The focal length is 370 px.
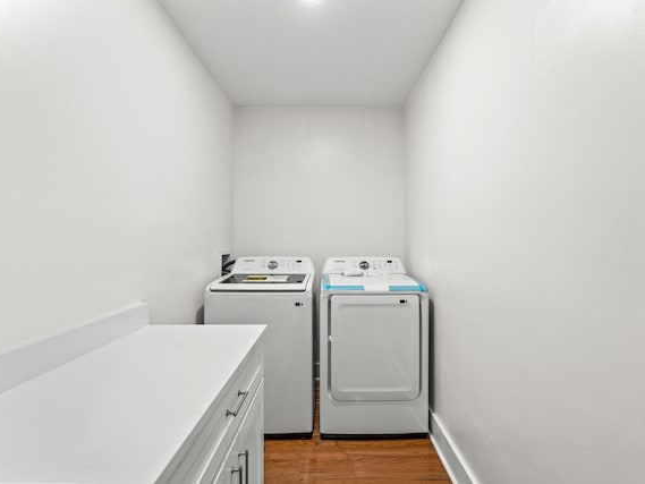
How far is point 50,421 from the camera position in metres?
0.79

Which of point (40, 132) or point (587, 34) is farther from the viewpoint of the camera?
point (40, 132)

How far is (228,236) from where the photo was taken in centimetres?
309

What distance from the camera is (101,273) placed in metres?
1.36

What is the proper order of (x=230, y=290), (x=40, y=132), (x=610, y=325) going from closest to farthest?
(x=610, y=325), (x=40, y=132), (x=230, y=290)

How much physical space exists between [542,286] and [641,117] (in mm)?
550

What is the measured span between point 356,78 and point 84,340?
2.28 meters

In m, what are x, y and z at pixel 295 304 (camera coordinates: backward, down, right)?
(-2.32, 0.39, -0.17)

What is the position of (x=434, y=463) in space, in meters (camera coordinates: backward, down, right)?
(-2.07, 1.23, 0.63)

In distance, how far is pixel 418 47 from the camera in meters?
2.20

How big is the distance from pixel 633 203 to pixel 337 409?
1.99 meters

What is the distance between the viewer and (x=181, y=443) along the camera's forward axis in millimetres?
687

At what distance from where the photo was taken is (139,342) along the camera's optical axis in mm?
1370

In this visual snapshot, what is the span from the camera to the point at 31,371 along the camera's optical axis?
3.38 feet

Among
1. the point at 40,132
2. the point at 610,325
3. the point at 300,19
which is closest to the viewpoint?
the point at 610,325

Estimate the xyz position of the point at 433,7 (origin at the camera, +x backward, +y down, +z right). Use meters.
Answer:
(-1.82, -1.16, 0.55)

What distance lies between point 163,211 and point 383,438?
1870mm

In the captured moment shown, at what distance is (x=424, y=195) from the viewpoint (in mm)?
2570

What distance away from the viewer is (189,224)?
2.22 metres

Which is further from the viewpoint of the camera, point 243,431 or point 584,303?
point 243,431

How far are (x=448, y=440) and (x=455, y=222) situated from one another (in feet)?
3.86

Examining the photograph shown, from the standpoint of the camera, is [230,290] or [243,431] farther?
[230,290]

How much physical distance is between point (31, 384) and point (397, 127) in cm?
297
